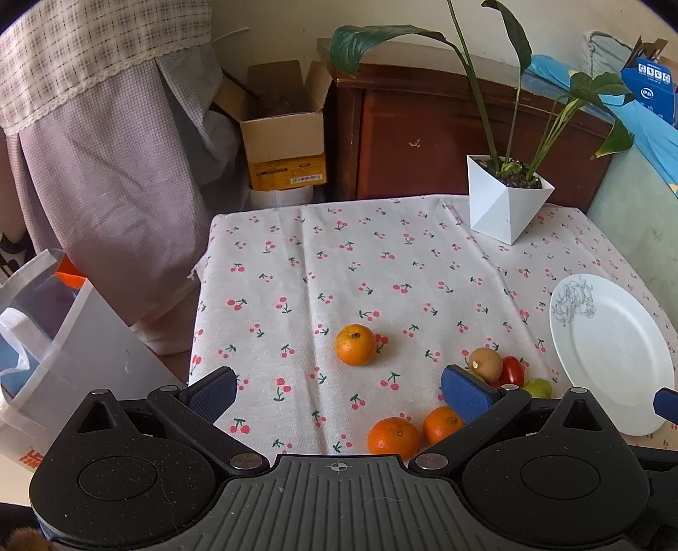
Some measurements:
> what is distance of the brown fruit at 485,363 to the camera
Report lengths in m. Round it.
It's roughly 0.22 m from the lens.
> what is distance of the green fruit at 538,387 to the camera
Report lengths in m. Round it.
It's roughly 0.20 m from the lens.
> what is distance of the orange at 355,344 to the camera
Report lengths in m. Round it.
It's roughly 0.23 m from the lens.
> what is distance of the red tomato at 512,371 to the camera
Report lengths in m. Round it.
It's roughly 0.22 m from the lens.
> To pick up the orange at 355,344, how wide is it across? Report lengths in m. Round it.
About 0.03 m.
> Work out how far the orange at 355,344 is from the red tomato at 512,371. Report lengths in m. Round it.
Looks like 0.13 m.
